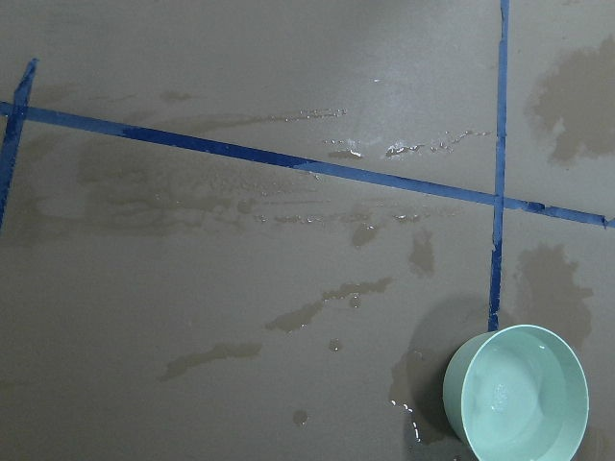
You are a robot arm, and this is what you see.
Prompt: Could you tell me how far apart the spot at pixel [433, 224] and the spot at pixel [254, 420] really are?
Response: 8.6 inches

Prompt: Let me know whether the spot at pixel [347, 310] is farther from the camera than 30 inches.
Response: No

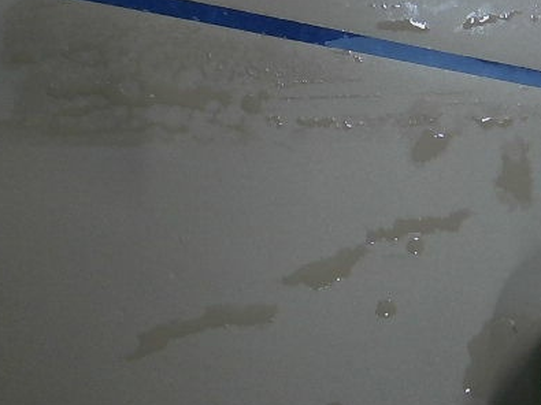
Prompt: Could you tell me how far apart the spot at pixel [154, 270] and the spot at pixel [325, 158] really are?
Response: 4.1 inches

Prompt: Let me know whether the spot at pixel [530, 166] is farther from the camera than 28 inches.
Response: No

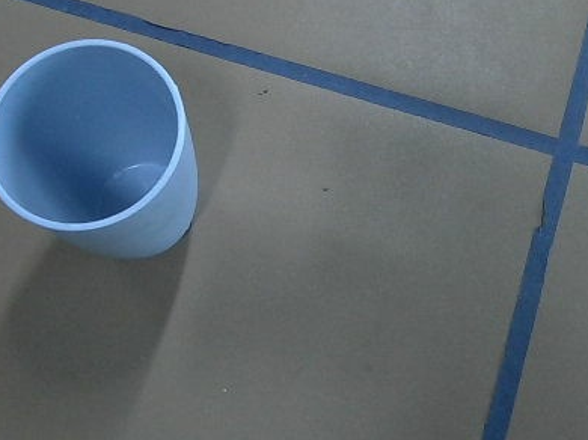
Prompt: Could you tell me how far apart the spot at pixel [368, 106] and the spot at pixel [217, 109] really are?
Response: 3.2 inches

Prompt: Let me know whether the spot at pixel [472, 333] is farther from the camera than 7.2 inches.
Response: Yes

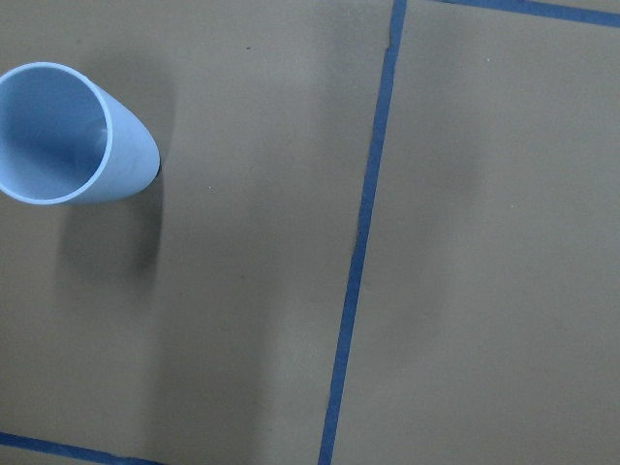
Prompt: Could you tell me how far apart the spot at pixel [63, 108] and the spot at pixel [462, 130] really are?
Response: 11.1 inches

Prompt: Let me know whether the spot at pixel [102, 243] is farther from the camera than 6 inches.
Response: Yes

